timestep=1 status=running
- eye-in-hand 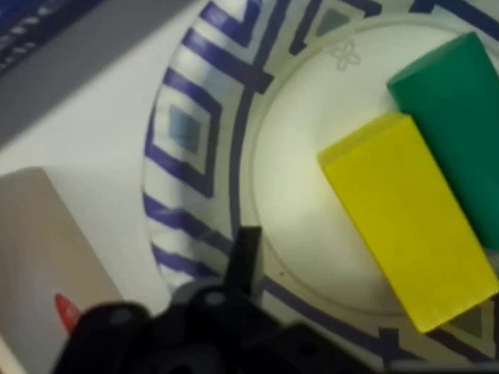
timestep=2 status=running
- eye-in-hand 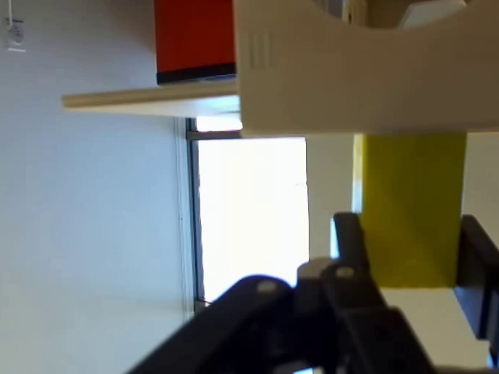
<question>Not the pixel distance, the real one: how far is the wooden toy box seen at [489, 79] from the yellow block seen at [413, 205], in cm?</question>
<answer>4.9</answer>
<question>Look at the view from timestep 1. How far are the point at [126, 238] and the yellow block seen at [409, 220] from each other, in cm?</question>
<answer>9.6</answer>
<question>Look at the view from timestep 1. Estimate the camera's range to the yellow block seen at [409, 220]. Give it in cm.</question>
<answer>15.4</answer>
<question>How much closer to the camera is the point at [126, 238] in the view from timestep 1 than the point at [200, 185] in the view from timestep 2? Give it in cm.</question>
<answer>261.8</answer>
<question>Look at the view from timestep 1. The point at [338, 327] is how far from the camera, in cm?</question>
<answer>17.8</answer>
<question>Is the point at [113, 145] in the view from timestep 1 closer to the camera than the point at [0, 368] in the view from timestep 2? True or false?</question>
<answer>True.</answer>
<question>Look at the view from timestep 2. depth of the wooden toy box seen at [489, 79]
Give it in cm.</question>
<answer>11.0</answer>
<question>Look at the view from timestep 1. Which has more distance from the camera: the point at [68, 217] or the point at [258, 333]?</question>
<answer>point at [68, 217]</answer>
